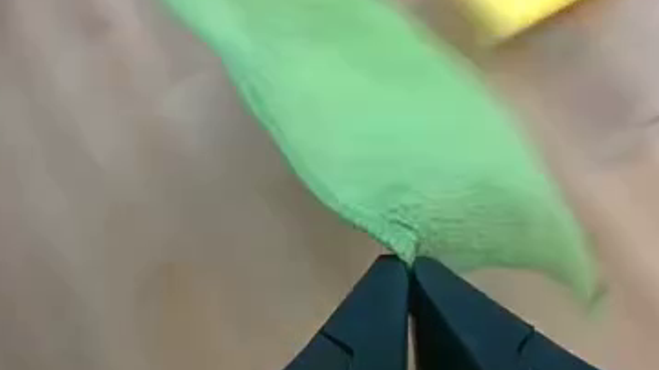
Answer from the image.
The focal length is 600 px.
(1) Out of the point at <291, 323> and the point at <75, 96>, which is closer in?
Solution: The point at <291, 323>
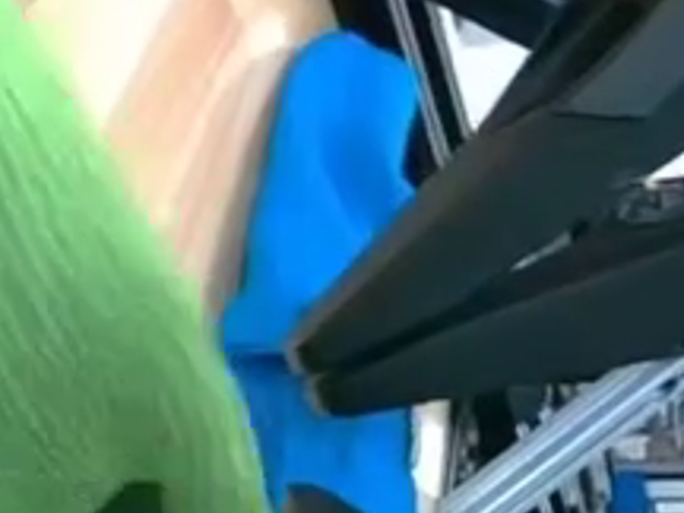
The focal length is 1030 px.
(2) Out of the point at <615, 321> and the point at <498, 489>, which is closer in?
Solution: The point at <615, 321>
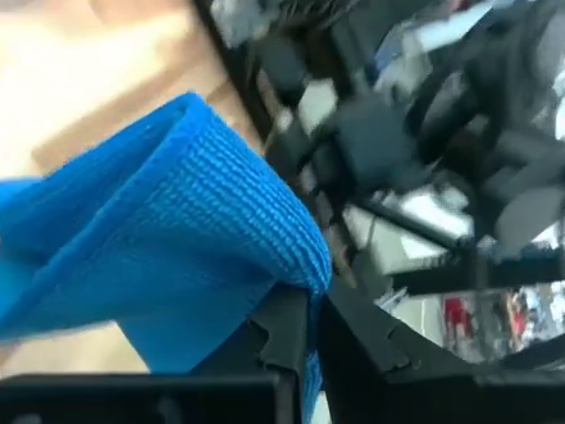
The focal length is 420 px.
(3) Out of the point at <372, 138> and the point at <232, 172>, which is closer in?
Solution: The point at <232, 172>
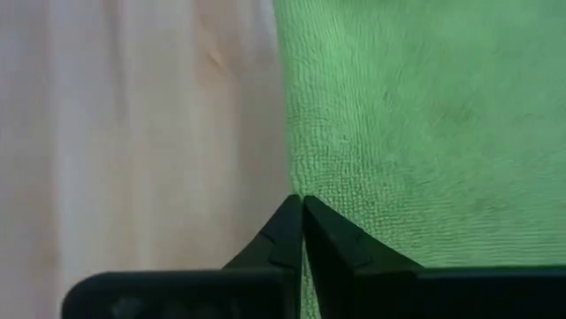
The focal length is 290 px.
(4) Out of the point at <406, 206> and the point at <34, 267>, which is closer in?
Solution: The point at <406, 206>
